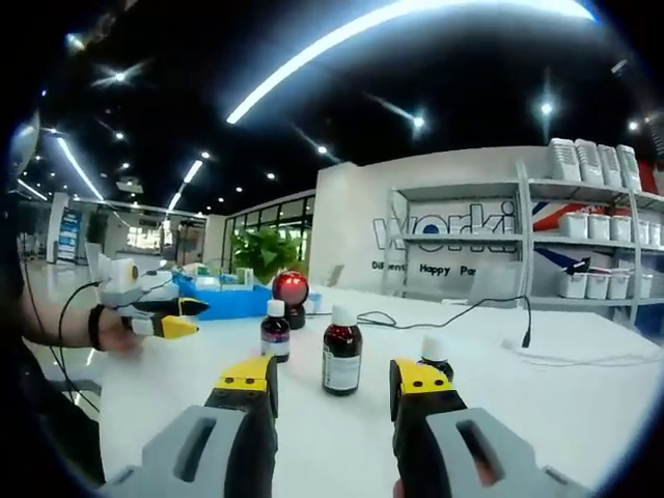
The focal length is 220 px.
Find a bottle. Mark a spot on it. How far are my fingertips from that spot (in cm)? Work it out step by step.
Where the fingertips would meet: at (359, 345), depth ≈ 12.8 cm
Bottle: at (341, 352), depth ≈ 23.3 cm
Ahead = object depth - fingertip depth = 23.3 - 12.8 = 10.5 cm
Right of the fingertips ≈ -1.0 cm
Down from the fingertips ≈ 5.4 cm
Straight-line distance = √(ahead² + right² + down²) = √(10.5² + (-1.0)² + 5.4²) = 11.8 cm
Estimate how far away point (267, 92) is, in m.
1.723
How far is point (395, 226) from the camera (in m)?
2.693
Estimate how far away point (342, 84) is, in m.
1.831
